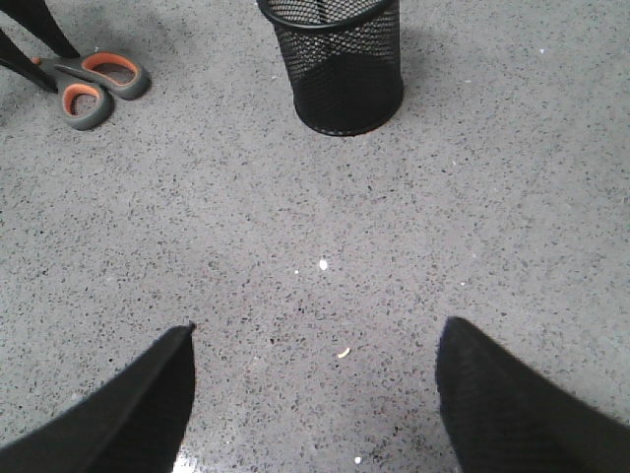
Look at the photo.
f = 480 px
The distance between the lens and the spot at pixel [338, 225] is 31.0 centimeters.
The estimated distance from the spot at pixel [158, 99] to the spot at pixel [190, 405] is 33.9 centimeters.
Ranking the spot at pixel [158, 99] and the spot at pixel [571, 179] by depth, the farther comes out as the spot at pixel [158, 99].
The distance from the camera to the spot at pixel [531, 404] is 7.6 centimeters.
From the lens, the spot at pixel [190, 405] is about 10.5 centimeters away.
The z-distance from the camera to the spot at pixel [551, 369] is 24.8 centimeters.
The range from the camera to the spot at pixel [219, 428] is 25.9 centimeters.
